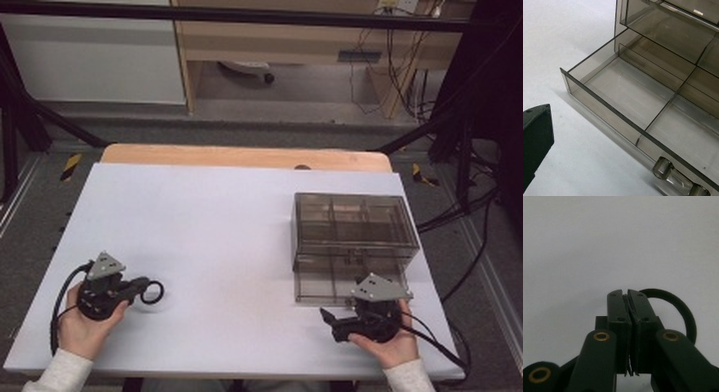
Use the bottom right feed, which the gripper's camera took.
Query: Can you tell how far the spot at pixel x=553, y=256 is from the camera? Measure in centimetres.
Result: Roughly 16.3 centimetres from the viewpoint.
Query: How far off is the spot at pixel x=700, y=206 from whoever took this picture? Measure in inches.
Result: Around 9.0 inches.
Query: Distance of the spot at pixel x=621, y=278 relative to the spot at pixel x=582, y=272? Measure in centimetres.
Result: About 3.3 centimetres apart.
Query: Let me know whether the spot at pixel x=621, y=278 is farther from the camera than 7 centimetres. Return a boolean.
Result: True
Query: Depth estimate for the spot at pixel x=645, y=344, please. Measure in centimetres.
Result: About 7.7 centimetres from the camera.
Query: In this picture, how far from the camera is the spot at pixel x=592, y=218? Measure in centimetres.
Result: It's about 19.4 centimetres away.
